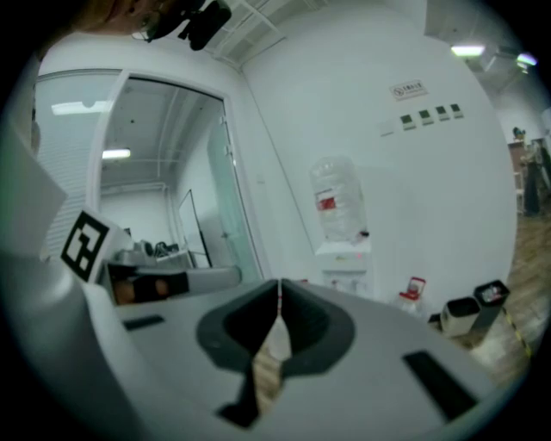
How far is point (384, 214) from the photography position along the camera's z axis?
2.094ft

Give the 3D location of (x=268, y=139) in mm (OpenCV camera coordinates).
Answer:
(-78, -680, 1036)

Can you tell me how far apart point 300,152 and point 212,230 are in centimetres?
181.9

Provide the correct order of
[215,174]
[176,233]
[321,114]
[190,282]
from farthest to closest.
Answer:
[176,233], [215,174], [321,114], [190,282]

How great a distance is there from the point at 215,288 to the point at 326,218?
62.9 centimetres

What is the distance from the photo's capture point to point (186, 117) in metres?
1.80

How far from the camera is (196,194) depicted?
7.346ft

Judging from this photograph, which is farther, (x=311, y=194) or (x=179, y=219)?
(x=179, y=219)

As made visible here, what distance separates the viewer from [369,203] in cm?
68.1

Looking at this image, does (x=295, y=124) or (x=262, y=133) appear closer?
(x=295, y=124)

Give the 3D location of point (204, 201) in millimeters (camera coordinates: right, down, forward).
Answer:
(-1251, -267, 2052)

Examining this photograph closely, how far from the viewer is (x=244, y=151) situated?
1012 millimetres

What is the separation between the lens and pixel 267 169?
1.09 meters

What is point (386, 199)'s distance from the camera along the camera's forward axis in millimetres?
617

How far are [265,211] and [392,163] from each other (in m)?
0.94

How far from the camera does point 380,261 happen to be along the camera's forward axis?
678 mm

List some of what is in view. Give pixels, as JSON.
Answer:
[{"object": "glass partition", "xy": [220, 190]}]

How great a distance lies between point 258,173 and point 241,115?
0.63 metres
